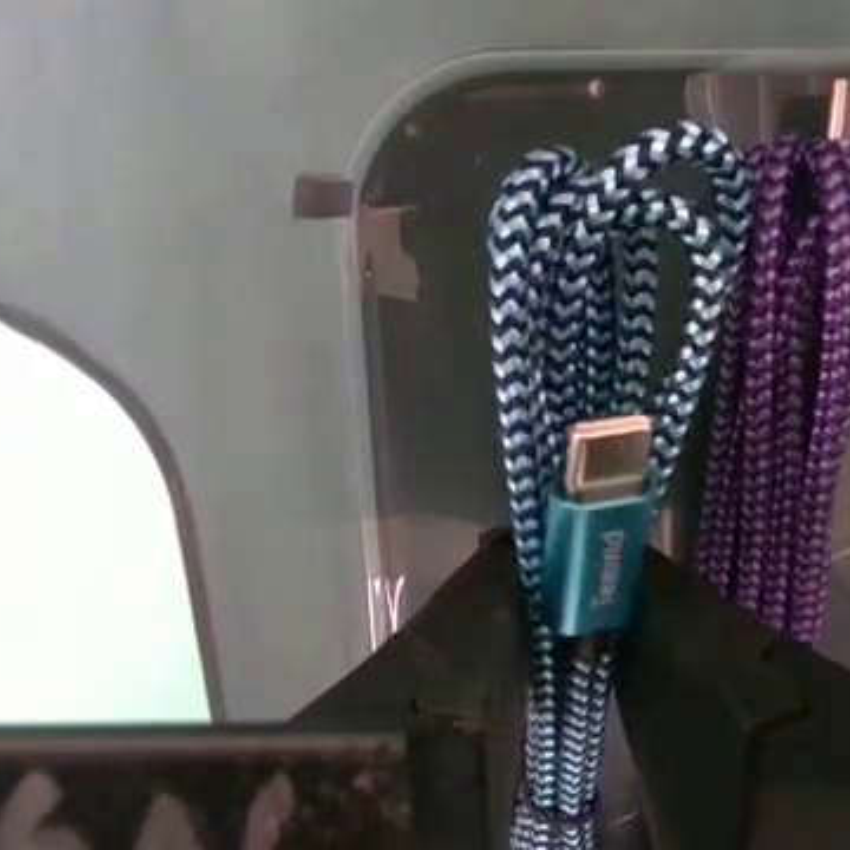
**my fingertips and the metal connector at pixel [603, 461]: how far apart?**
31 mm.

